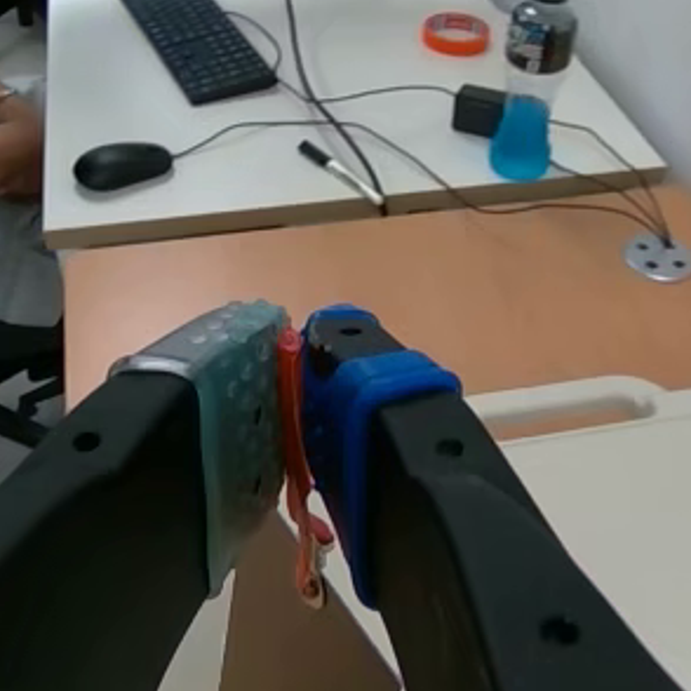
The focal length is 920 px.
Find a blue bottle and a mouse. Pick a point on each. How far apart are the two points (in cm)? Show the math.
Blue bottle: at (541, 36), depth ≈ 90.9 cm
Mouse: at (113, 165), depth ≈ 96.8 cm
Gap across the image ≈ 45.6 cm
Depth gap = 96.8 − 90.9 = 5.9 cm
Total distance = √(gap across the image² + depth gap²) = √(45.6² + 5.9²) = 46.0 cm
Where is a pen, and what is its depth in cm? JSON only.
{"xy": [311, 149], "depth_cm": 103.5}
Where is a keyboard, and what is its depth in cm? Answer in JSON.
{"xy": [200, 48], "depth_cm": 117.4}
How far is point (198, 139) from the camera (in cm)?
104.7
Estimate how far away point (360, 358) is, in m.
0.108
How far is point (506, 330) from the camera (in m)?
0.868
